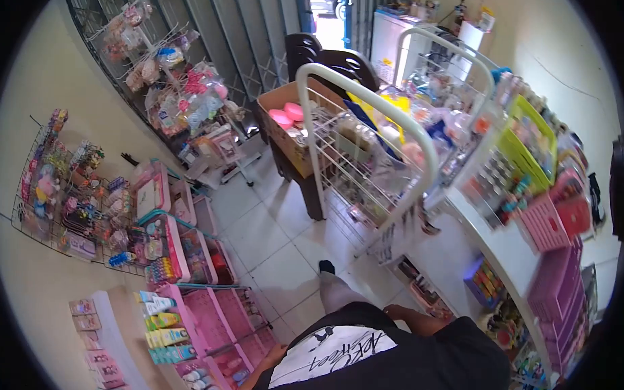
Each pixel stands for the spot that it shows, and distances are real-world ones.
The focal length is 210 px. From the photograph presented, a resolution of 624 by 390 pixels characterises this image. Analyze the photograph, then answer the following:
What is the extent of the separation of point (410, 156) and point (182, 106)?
854mm

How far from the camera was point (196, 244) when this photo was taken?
1.110 meters

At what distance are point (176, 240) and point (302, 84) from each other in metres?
0.878

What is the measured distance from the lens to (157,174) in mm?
952

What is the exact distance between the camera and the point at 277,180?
1.705 metres

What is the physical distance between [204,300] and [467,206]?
1058mm

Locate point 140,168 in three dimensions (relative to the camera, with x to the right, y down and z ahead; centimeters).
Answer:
(-100.1, -14.4, 90.0)

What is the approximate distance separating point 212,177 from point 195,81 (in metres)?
0.957

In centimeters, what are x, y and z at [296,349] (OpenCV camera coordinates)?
(-3.0, 32.1, 34.3)

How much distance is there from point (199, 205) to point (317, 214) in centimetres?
100.0

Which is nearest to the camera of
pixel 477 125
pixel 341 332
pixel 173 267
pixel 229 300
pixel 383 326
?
pixel 341 332

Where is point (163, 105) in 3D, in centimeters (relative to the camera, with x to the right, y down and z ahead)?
(-66.7, -39.6, 69.8)

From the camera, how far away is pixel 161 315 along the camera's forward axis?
1.521 ft

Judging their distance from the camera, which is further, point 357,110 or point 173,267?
point 173,267

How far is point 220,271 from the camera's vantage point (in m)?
1.201

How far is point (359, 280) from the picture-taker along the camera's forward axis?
1.321 metres

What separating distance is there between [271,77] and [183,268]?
1.500m

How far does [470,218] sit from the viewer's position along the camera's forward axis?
1.173 feet

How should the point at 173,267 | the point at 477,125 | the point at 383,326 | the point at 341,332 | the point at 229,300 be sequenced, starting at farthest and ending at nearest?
the point at 229,300
the point at 173,267
the point at 477,125
the point at 383,326
the point at 341,332

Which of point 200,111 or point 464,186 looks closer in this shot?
point 464,186

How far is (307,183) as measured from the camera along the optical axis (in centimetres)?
101.9

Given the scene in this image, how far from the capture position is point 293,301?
1264 millimetres

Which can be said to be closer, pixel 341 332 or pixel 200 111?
pixel 341 332
